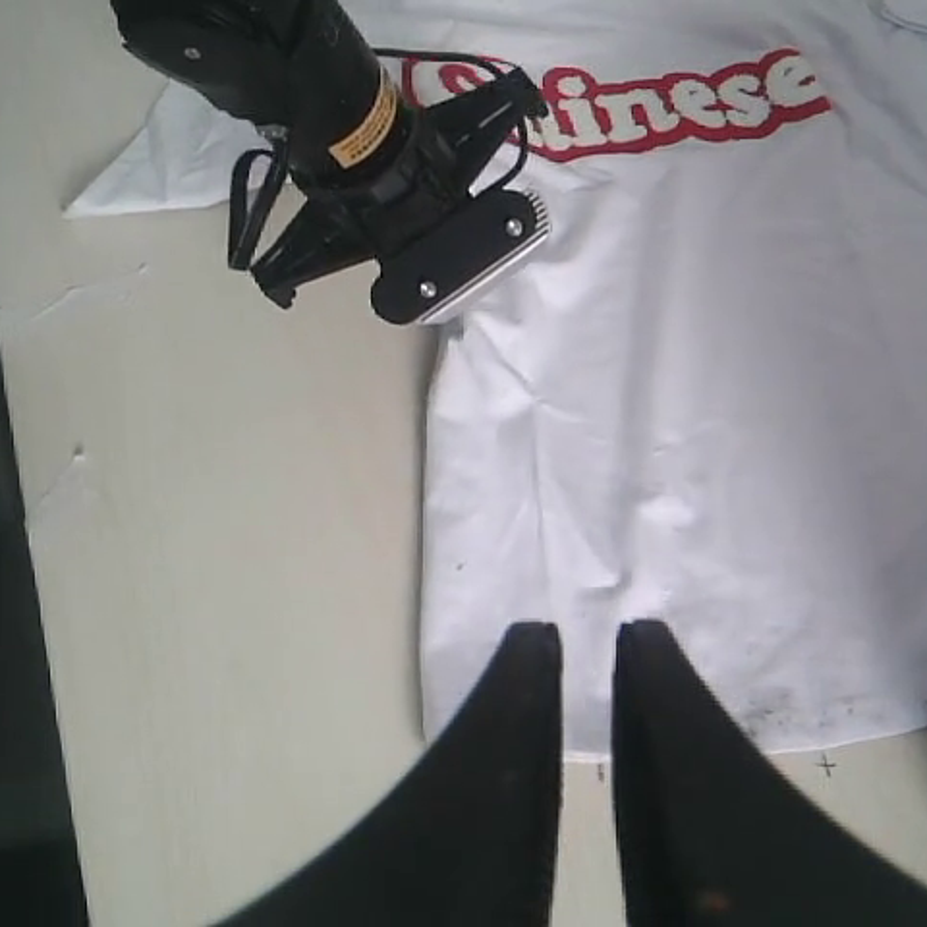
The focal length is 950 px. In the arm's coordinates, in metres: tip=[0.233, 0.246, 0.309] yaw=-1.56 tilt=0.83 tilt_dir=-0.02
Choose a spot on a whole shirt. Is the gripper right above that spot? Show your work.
Whole shirt: pixel (740, 387)
Spot straight below the gripper: (533, 851)
Gap right in the picture ≈ 0.104 m
Gap up in the picture ≈ 0.230 m
Picture right, in the arm's axes = (cos(yaw), sin(yaw)) = (cos(-1.56), sin(-1.56)) = (0.011, -1.000)
Picture up, in the arm's axes = (-sin(yaw), cos(yaw)) = (1.000, 0.011)
Move = gap right × picture right + gap up × picture up = 0.104 × (0.011, -1.000) + 0.230 × (1.000, 0.011) = (0.231, -0.101) m
Target = tip + move = (0.233, 0.246) + (0.231, -0.101) = (0.464, 0.145) m
Distance to move = √(0.231² + (-0.101)²) = 0.252 m
Lined up (within 0.02 m)? 0.252 ≥ 0.02, so no
